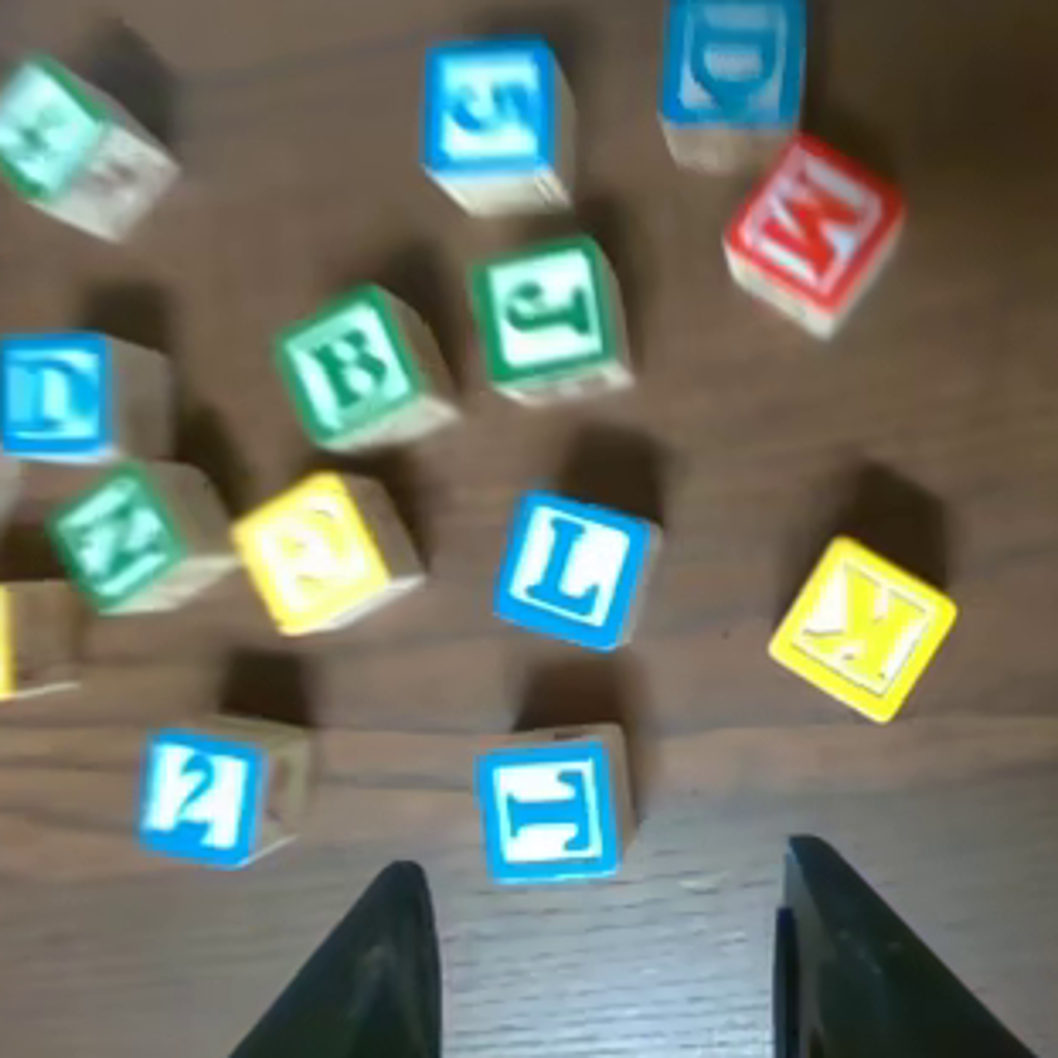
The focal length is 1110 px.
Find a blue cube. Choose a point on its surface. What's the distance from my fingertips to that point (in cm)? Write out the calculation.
Where the fingertips would meet: at (575, 950), depth ≈ 9.5 cm
Blue cube: at (552, 804), depth ≈ 25.1 cm
Ahead = object depth − fingertip depth = 25.1 − 9.5 = 15.6 cm
Right of the fingertips ≈ -0.5 cm
Down from the fingertips ≈ 2.4 cm
Distance = √(ahead² + right² + down²) = √(15.6² + (-0.5)² + 2.4²) = 15.8 cm
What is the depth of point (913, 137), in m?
0.27
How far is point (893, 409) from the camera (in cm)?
26.7
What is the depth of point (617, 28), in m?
0.28
